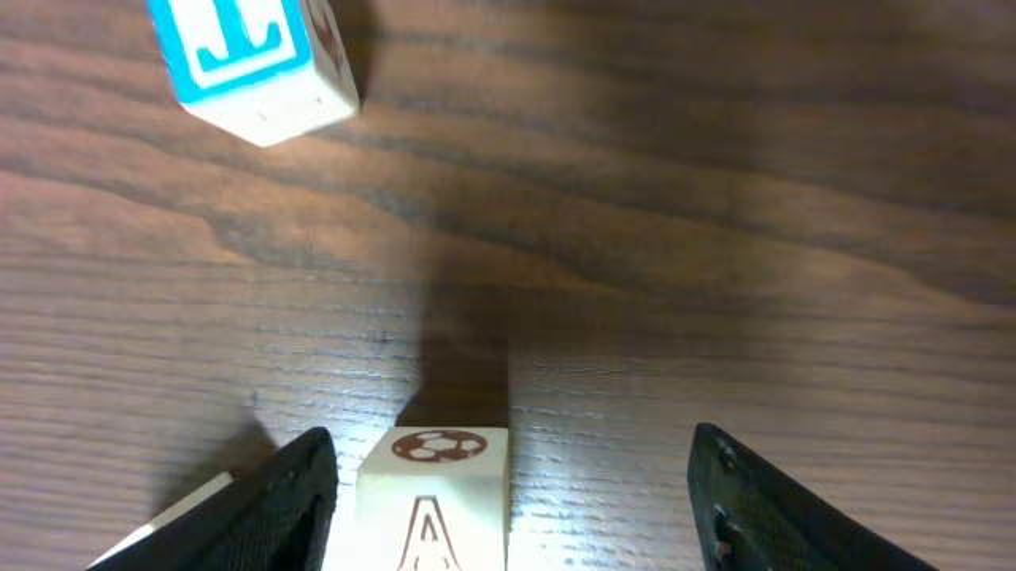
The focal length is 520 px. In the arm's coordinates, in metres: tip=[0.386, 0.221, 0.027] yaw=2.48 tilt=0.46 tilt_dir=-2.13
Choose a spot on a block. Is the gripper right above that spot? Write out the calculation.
Block: at (432, 476)
Going straight down, the gripper lands at: (506, 446)
Gap right in the image ~ -0.015 m
Gap up in the image ~ -0.004 m
Image right, in the arm's axes = (cos(yaw), sin(yaw)) = (cos(2.48), sin(2.48)) = (-0.789, 0.614)
Image up, in the arm's axes = (-sin(yaw), cos(yaw)) = (-0.614, -0.789)
Move = gap right * image right + gap up * image up = -0.015 * (-0.789, 0.614) + (-0.004) * (-0.614, -0.789) = (0.014, -0.006) m
Goal = tip + move = (0.386, 0.221) + (0.014, -0.006) = (0.400, 0.215) m
Length of the move = sqrt(0.014**2 + (-0.006)**2) = 0.015 m
Lined up (within 0.02 m)? 0.015 < 0.02, so yes
